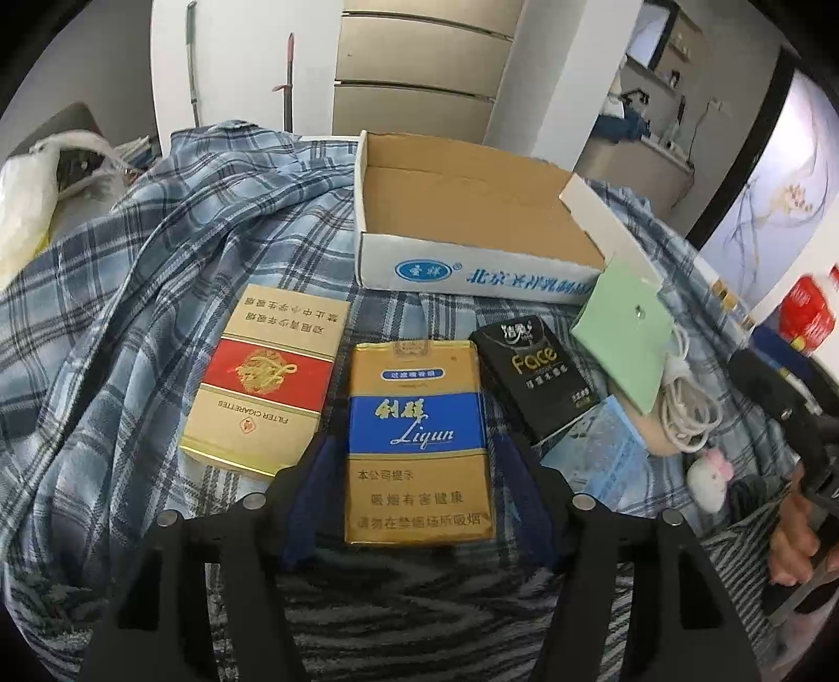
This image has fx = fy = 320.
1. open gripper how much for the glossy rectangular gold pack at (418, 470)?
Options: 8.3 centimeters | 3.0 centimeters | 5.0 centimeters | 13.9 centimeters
5.0 centimeters
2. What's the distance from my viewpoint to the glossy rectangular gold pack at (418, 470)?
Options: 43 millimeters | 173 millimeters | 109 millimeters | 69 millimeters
109 millimeters
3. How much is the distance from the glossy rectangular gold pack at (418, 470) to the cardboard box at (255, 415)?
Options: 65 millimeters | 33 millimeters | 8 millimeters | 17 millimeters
65 millimeters
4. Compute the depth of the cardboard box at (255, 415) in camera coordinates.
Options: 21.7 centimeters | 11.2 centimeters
11.2 centimeters
